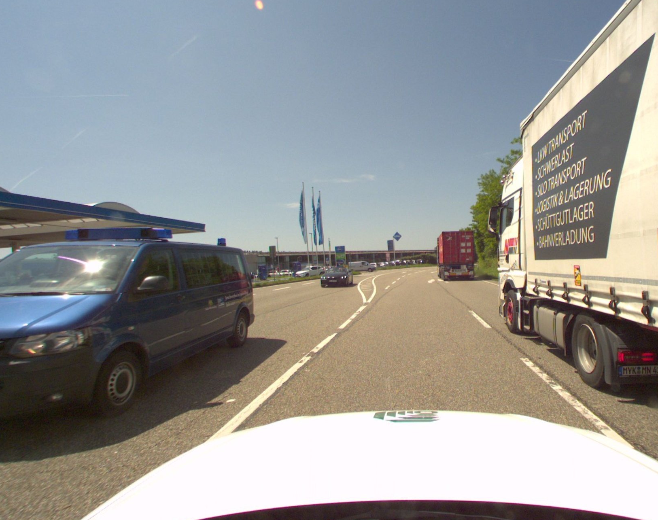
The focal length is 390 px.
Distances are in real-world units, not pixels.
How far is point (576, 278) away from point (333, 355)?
392cm

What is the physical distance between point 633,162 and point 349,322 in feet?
26.1

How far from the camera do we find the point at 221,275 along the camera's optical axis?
7618 millimetres

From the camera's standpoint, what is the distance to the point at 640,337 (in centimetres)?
339

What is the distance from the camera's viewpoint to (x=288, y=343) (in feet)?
25.7

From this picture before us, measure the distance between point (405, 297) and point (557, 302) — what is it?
1259 cm

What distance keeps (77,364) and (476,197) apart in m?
47.7

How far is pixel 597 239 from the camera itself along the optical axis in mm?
3762

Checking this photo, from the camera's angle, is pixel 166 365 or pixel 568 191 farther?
pixel 166 365

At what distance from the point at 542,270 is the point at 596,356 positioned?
173cm

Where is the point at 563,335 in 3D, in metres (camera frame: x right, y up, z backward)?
(3.24, -1.04, -4.94)

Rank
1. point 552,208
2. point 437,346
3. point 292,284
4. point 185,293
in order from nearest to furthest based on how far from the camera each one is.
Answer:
1. point 552,208
2. point 185,293
3. point 437,346
4. point 292,284

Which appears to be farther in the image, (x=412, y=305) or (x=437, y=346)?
(x=412, y=305)

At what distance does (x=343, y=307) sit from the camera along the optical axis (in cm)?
1412

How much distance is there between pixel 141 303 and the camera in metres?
5.08

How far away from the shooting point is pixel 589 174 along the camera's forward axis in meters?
3.91

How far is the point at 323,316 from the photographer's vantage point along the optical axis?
1170 cm

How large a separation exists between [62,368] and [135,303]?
0.89 meters

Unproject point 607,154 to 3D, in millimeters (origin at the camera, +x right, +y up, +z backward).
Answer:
(2789, 1048, -3508)

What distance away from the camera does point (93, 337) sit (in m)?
4.75

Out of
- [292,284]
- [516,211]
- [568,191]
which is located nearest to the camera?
[568,191]

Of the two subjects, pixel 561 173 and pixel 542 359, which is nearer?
pixel 561 173

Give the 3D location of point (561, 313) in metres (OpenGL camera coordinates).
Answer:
(3.33, -0.75, -5.13)
